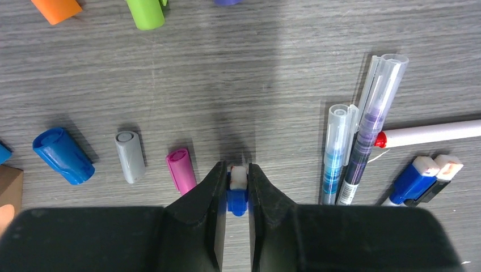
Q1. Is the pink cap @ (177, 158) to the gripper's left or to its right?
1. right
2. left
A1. 2

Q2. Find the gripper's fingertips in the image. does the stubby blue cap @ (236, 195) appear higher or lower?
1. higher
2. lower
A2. 2

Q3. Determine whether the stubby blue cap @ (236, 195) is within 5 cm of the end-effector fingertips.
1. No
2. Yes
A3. 2

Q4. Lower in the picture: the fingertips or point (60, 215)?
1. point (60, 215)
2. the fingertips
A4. 1

